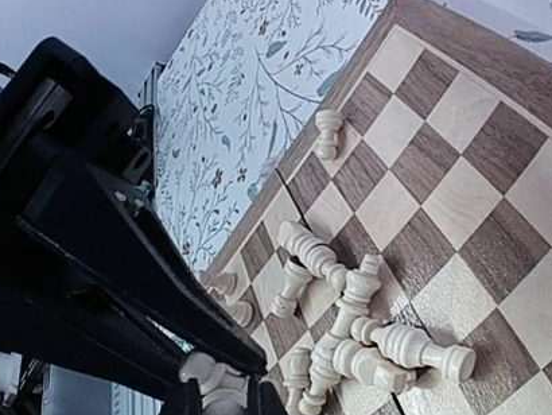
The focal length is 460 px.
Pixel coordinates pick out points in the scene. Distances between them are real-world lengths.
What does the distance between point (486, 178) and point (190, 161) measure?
0.378 meters

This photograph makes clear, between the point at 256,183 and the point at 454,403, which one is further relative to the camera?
the point at 256,183

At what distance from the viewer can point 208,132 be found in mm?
487

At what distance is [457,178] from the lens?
190 millimetres

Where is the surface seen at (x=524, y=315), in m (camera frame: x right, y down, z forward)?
(0.091, 0.040, 0.148)

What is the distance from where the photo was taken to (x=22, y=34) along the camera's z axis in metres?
0.660

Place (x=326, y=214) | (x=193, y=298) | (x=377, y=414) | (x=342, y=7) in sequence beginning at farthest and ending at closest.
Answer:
(x=342, y=7)
(x=326, y=214)
(x=377, y=414)
(x=193, y=298)

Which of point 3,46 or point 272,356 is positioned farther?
point 3,46

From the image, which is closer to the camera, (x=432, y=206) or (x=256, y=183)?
(x=432, y=206)

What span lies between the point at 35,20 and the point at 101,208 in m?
0.721

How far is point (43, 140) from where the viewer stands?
105 millimetres

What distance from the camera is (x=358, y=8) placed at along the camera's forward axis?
32.3cm

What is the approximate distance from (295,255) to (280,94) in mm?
185

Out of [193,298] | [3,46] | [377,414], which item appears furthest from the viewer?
[3,46]

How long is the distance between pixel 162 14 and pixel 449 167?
0.647 meters

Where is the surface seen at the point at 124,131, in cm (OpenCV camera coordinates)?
(-5.1, -2.5, 14.7)

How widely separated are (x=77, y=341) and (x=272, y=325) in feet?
0.551

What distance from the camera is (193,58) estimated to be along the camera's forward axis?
60.8 centimetres

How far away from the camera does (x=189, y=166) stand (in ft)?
1.657

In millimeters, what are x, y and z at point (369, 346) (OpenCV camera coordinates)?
(42, 61, 193)

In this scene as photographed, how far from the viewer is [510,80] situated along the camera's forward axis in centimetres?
17.7

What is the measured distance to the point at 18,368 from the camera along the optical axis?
3.278 feet

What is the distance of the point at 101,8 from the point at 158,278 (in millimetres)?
699
